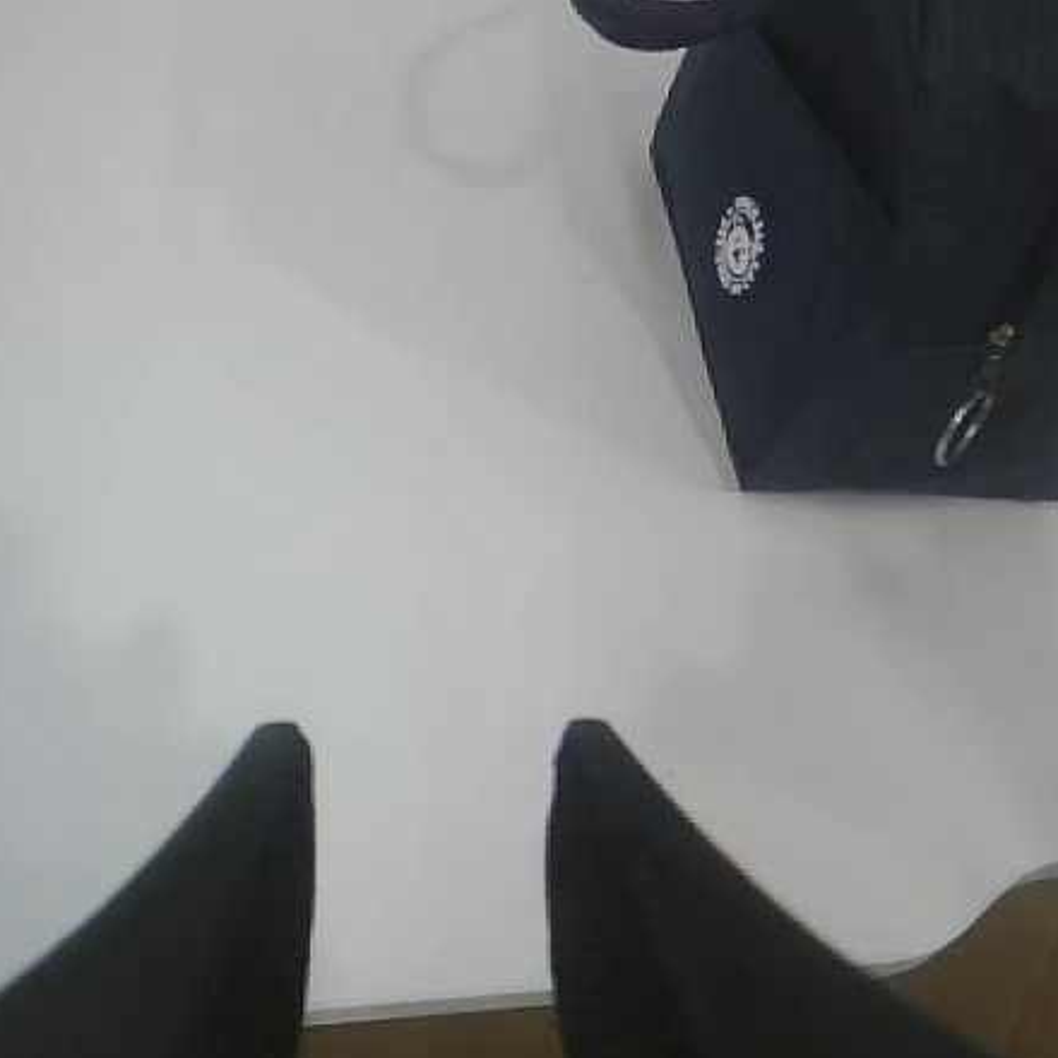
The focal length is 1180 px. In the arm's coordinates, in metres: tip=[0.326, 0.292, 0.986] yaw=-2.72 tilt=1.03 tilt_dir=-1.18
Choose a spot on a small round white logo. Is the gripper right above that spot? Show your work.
Small round white logo: at (741, 232)
Going straight down, the gripper lands: below the image
Error right in the image ≈ 0.118 m
Error up in the image ≈ 0.282 m
Image right, in the arm's axes = (cos(yaw), sin(yaw)) = (cos(-2.72), sin(-2.72)) = (-0.912, -0.409)
Image up, in the arm's axes = (-sin(yaw), cos(yaw)) = (0.409, -0.912)
Move = error right * image right + error up * image up = 0.118 * (-0.912, -0.409) + 0.282 * (0.409, -0.912) = (0.008, -0.305) m
Target = tip + move = (0.326, 0.292) + (0.008, -0.305) = (0.334, -0.013) m
Distance to move = sqrt(0.008^2 + (-0.305)^2) = 0.305 m
Lined up (within 0.02 m)? 0.305 >= 0.02, so no
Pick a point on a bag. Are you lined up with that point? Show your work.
Bag: at (914, 155)
Going straight down, the gripper lands: below the image
Error right in the image ≈ 0.128 m
Error up in the image ≈ 0.213 m
Image right, in the arm's axes = (cos(yaw), sin(yaw)) = (cos(-2.72), sin(-2.72)) = (-0.912, -0.409)
Image up, in the arm's axes = (-sin(yaw), cos(yaw)) = (0.409, -0.912)
Move = error right * image right + error up * image up = 0.128 * (-0.912, -0.409) + 0.213 * (0.409, -0.912) = (-0.030, -0.247) m
Target = tip + move = (0.326, 0.292) + (-0.030, -0.247) = (0.296, 0.045) m
Distance to move = sqrt((-0.030)^2 + (-0.247)^2) = 0.249 m
Lined up (within 0.02 m)? 0.249 >= 0.02, so no
